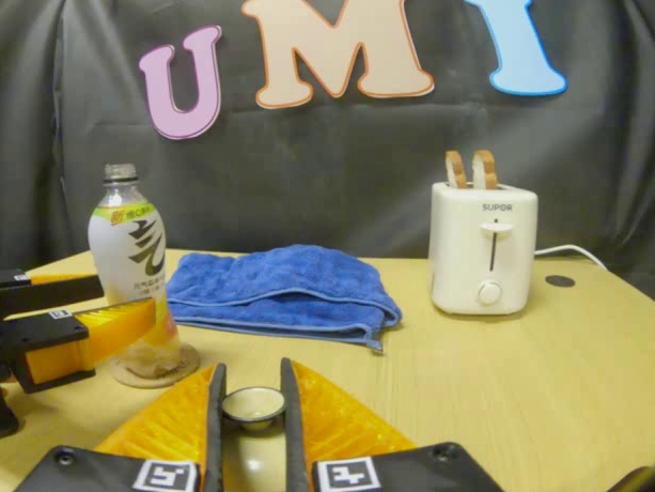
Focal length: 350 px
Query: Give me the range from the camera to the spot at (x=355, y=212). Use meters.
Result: about 0.708 m
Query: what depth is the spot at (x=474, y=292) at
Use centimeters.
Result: about 39.3 cm
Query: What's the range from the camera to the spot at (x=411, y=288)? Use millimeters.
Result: about 532 mm
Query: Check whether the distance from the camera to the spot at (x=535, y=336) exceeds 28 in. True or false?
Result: false
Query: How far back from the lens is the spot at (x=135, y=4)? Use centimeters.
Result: about 62.9 cm
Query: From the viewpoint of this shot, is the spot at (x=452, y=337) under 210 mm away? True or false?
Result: false
